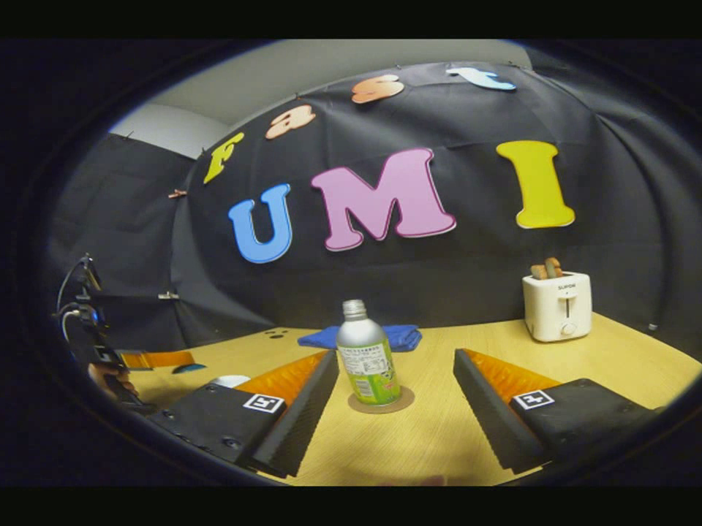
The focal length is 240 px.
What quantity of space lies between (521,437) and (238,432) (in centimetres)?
9.3

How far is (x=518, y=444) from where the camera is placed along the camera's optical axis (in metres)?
0.039

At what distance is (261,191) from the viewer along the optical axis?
34.88 inches

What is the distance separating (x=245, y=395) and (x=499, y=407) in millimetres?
104

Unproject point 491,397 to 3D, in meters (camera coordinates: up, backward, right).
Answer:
(-0.063, -0.072, 0.056)

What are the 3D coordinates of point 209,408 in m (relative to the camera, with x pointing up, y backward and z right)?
(-0.060, -0.063, -0.058)

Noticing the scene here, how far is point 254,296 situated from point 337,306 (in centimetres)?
38.4

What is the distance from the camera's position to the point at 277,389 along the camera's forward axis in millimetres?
95

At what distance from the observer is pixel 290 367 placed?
0.121 metres

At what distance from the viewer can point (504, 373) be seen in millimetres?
91

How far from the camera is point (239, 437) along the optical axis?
0.162ft

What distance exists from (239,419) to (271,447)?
0.056 ft

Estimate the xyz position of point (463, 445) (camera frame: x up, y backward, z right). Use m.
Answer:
(-0.211, -0.156, 0.108)

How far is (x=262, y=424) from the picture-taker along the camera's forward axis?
59mm

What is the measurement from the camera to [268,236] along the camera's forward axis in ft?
2.901

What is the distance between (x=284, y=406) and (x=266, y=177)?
0.978m

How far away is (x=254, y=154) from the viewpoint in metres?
0.889
